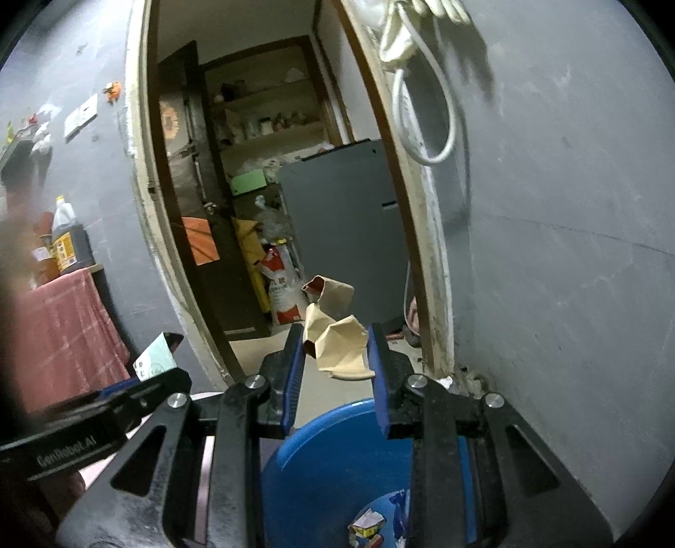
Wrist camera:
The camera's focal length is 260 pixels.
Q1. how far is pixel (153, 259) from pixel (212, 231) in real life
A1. 31.8 inches.

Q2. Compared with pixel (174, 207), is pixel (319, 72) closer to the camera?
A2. Nope.

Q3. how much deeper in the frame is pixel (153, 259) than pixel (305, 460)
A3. 11.4 inches.

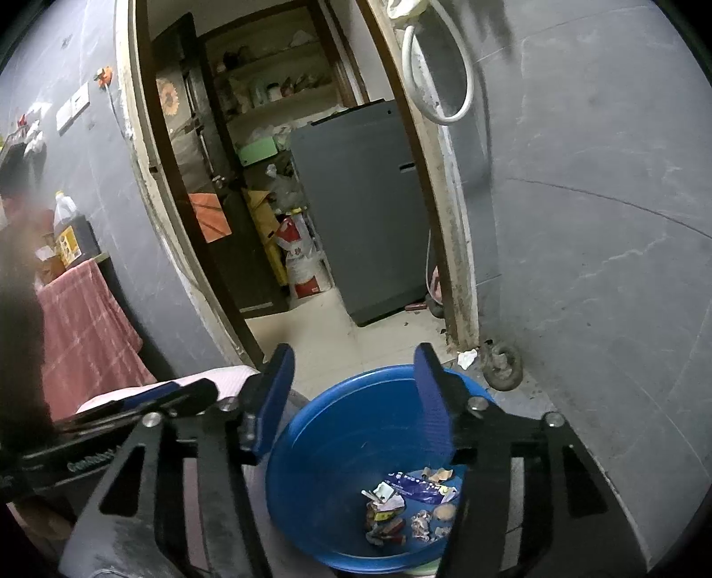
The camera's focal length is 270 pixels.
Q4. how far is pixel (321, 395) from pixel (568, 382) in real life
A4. 23.5 inches.

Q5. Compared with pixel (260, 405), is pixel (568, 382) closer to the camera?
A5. Nope.

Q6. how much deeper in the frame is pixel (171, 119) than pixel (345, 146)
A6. 7.1 inches.

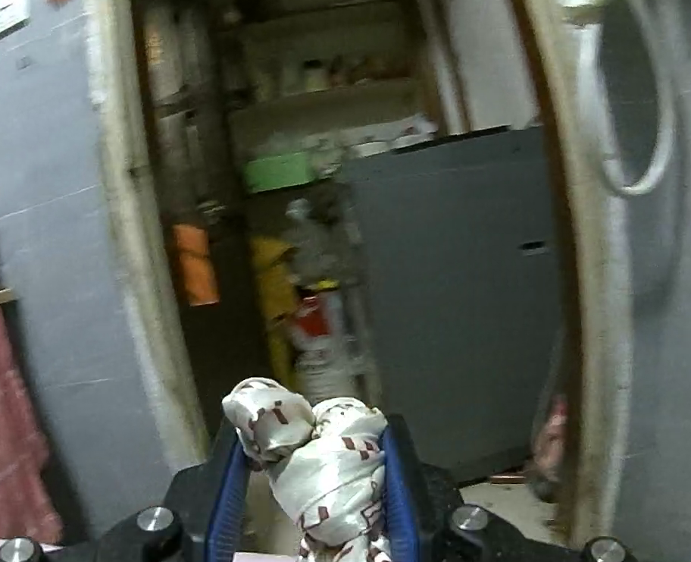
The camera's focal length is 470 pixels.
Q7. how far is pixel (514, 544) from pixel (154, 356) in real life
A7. 26.9 inches.

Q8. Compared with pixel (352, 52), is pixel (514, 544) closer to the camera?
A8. Yep.

